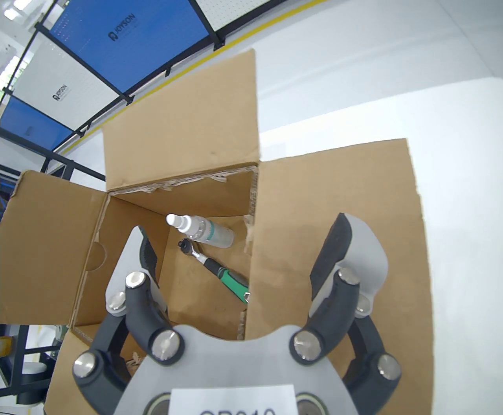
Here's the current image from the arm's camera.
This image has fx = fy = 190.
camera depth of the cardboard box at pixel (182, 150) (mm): 234
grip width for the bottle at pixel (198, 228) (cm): 3.7
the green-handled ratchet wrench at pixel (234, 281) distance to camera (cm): 30.7
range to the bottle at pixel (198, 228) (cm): 27.7
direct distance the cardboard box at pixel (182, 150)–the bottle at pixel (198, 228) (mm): 110
